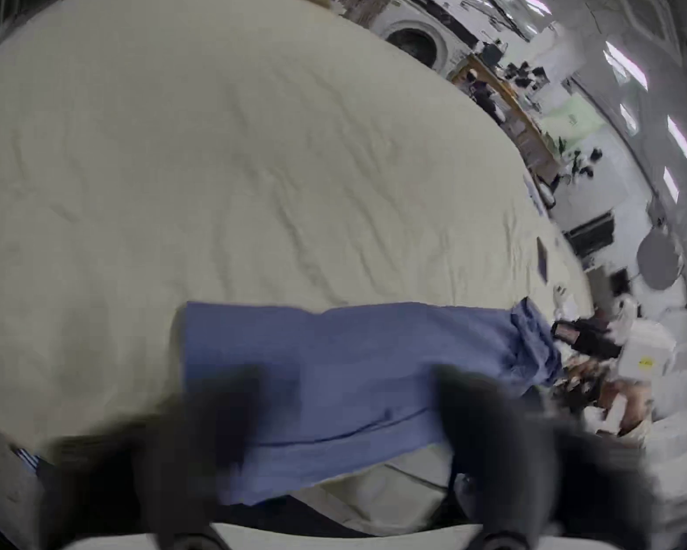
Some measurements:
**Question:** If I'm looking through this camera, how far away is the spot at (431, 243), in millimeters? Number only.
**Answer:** 345

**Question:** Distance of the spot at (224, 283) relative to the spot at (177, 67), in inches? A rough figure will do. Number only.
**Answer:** 11

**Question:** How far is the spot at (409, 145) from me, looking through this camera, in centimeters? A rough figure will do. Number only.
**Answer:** 40

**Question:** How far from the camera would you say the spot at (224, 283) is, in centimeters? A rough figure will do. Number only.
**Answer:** 18

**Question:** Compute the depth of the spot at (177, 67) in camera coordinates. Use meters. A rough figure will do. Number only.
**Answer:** 0.19

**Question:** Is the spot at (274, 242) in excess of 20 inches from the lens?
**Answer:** No

